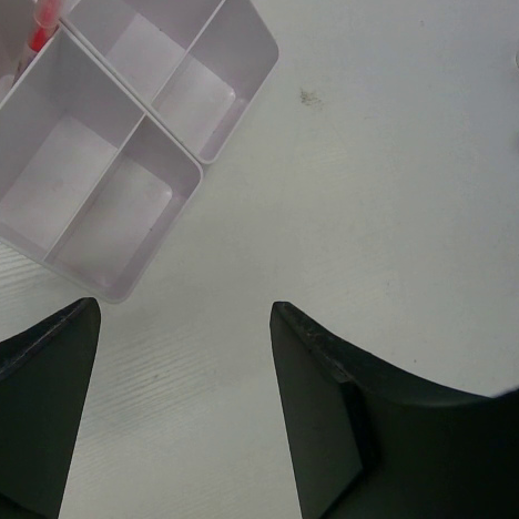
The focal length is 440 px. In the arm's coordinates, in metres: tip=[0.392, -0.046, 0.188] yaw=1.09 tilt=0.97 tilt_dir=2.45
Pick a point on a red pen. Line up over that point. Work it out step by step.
Red pen: pixel (43, 9)
Where the gripper would land: (123, 296)
Gap right in the image ~ -0.051 m
Gap up in the image ~ 0.119 m
Image right, in the arm's axes = (cos(yaw), sin(yaw)) = (cos(1.09), sin(1.09)) = (0.462, 0.887)
Image up, in the arm's axes = (-sin(yaw), cos(yaw)) = (-0.887, 0.462)
Move = gap right * image right + gap up * image up = -0.051 * (0.462, 0.887) + 0.119 * (-0.887, 0.462) = (-0.129, 0.010) m
Target = tip + move = (0.392, -0.046) + (-0.129, 0.010) = (0.263, -0.036) m
Length of the move = sqrt((-0.129)**2 + 0.010**2) = 0.129 m
Already lined up (within 0.02 m)? 0.129 >= 0.02, so no
